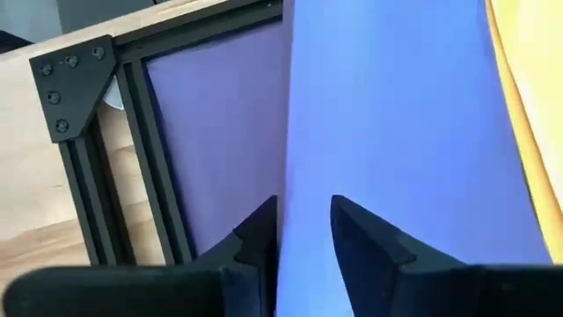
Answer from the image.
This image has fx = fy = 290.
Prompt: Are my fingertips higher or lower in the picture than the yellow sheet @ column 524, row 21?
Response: lower

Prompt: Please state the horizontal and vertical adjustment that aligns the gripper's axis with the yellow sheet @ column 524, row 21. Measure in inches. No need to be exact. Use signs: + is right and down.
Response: [6, -3]

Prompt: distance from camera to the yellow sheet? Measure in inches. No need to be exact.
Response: 7

